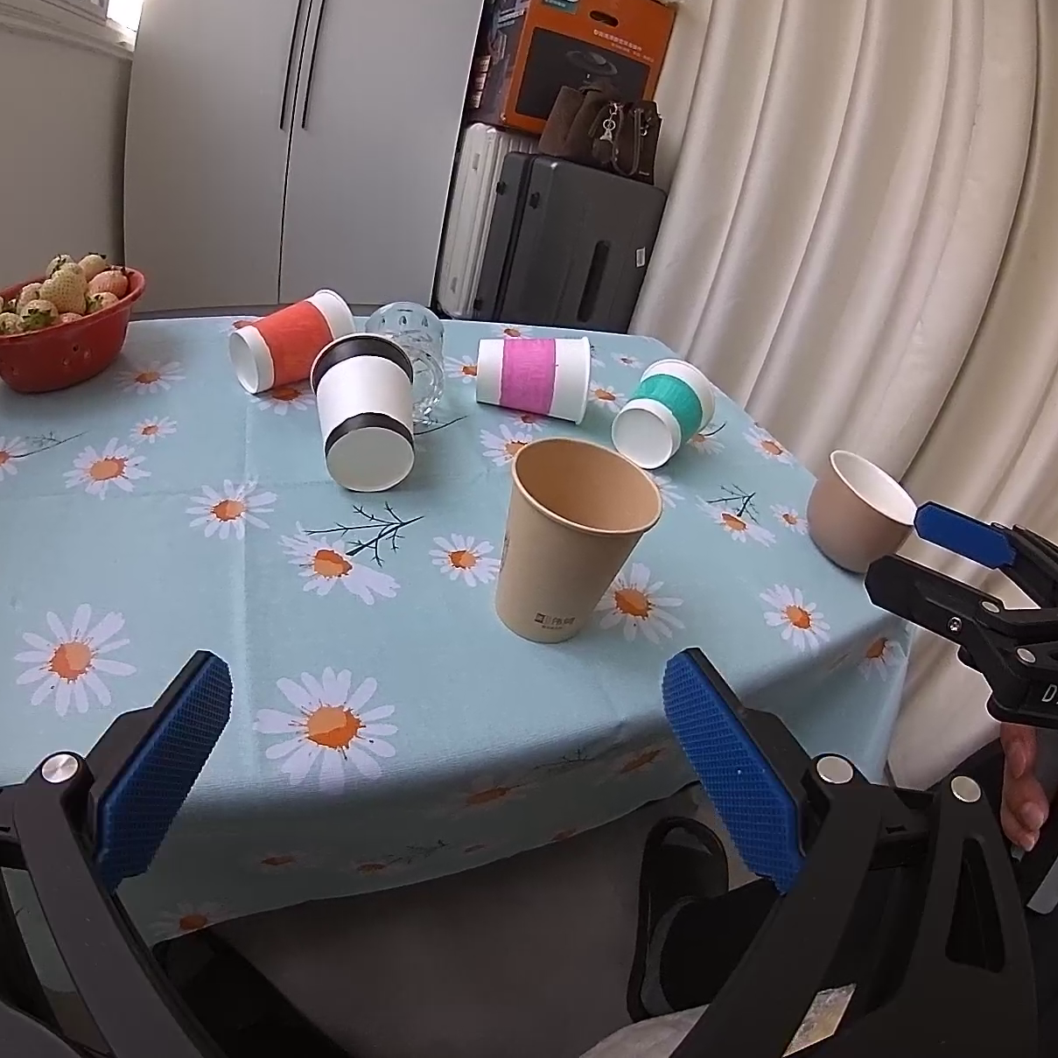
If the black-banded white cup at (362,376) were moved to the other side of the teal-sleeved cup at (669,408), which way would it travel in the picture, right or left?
right
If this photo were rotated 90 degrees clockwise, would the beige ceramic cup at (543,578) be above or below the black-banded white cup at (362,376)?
below
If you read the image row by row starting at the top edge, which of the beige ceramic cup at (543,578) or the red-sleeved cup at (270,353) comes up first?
the red-sleeved cup
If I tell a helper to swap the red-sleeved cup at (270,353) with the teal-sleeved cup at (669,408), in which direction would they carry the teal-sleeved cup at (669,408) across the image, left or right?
left
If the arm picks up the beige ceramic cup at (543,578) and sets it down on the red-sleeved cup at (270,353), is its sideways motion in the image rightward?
no
